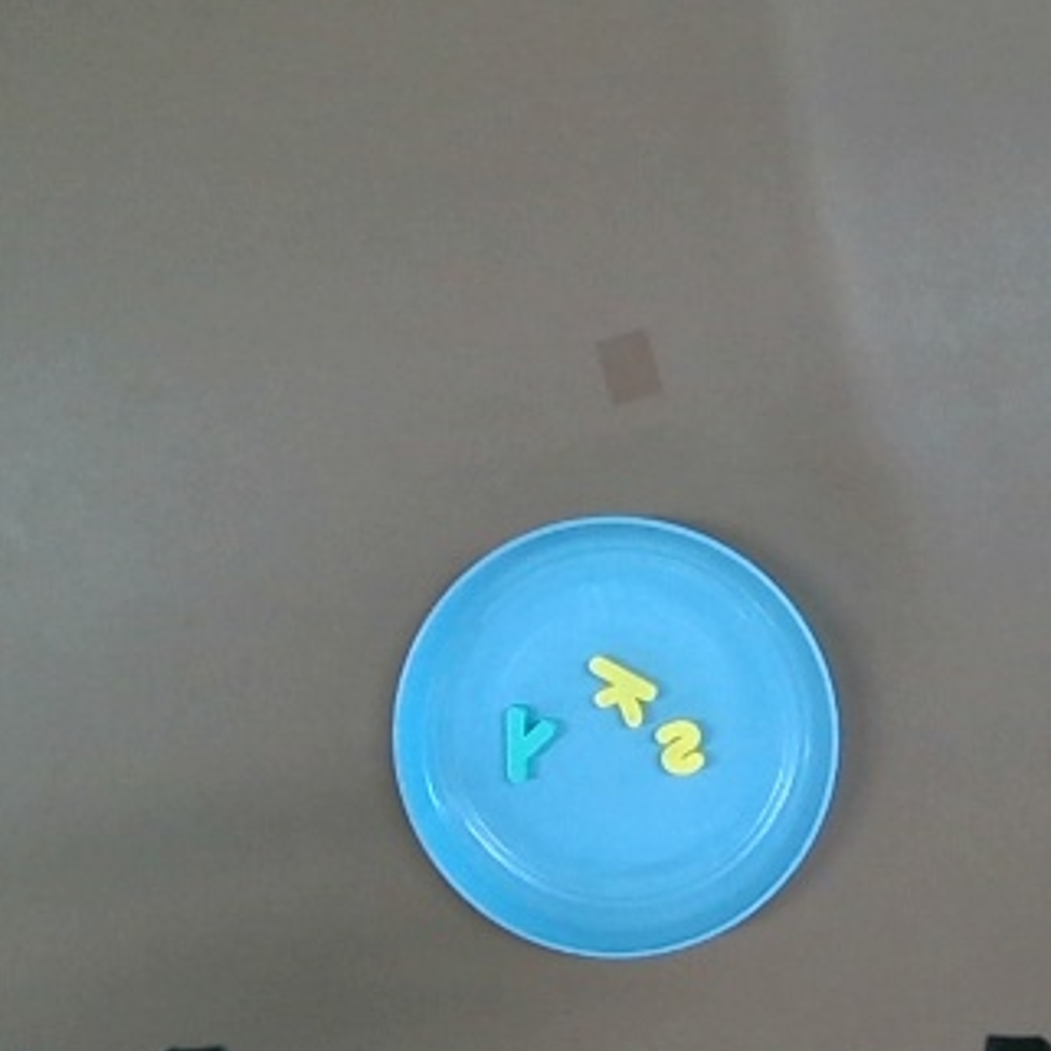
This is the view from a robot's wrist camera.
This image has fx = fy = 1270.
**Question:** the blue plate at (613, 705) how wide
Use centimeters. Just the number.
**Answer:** 19.8

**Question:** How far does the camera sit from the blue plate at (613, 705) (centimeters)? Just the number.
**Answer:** 57.8

